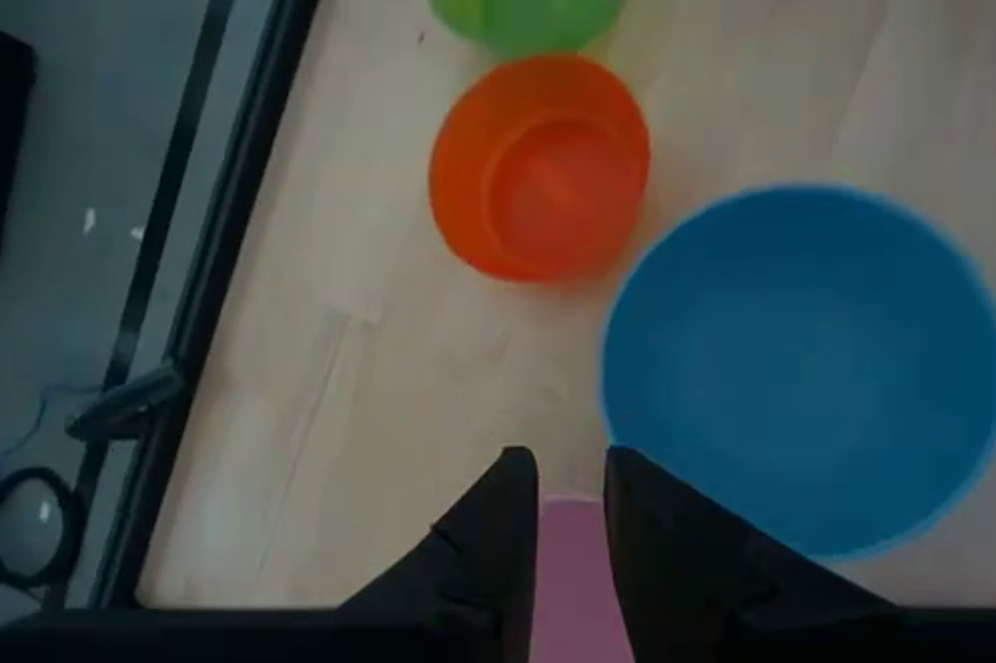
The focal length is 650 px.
Operator: In the frame, is the pink bowl located at (578, 603) to the right or to the left of the blue bowl located at (804, 371)? Return JSON.
Robot: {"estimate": "left"}
Operator: In the image, is the blue bowl located at (804, 371) up or down from the pink bowl located at (578, 603)? Return JSON.
Robot: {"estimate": "up"}
